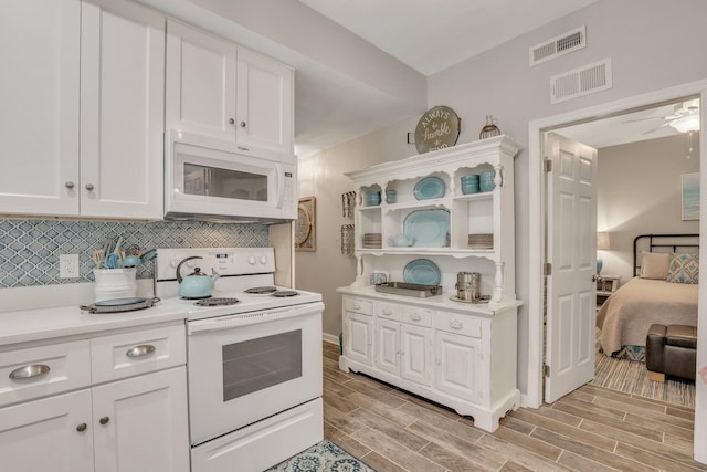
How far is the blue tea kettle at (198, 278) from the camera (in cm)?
198.0
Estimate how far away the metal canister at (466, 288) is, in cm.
266.2
